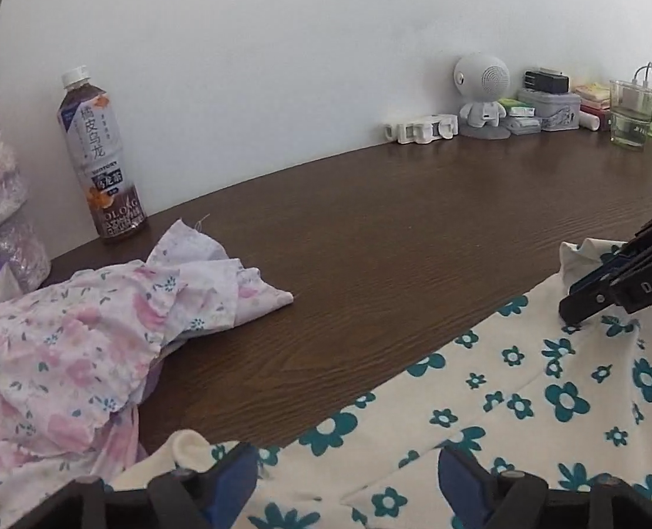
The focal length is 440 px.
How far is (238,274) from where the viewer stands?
336 mm

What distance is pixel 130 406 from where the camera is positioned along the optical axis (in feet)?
0.723

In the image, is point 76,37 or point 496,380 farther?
point 76,37

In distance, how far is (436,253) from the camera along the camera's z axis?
357 mm

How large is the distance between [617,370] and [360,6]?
541 mm

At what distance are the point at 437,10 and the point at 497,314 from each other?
0.523m

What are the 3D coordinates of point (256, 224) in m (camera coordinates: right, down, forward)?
(-0.071, -0.042, 0.447)

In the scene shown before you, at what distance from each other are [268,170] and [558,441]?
50.0 centimetres

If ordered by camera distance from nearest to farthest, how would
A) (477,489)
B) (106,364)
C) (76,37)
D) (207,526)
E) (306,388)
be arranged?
(207,526), (477,489), (106,364), (306,388), (76,37)

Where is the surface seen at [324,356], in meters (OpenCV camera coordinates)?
(-0.001, 0.058, 0.271)

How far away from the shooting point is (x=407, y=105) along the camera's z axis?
62.6 centimetres

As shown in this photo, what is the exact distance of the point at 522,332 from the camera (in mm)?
252

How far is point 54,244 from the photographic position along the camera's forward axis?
1.585 ft

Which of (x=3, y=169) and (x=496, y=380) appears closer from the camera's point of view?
(x=496, y=380)

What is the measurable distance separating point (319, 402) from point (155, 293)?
12.2 centimetres

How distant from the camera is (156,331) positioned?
0.249 m

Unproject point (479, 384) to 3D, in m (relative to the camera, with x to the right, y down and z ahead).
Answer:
(0.085, 0.064, 0.224)

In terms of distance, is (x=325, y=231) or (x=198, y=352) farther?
(x=325, y=231)

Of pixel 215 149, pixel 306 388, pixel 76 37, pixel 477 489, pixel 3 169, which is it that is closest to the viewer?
pixel 477 489

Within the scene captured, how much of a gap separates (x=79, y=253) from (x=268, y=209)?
24.6 cm

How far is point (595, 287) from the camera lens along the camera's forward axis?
226mm

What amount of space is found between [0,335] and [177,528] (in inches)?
8.85

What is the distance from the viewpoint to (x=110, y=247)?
475mm
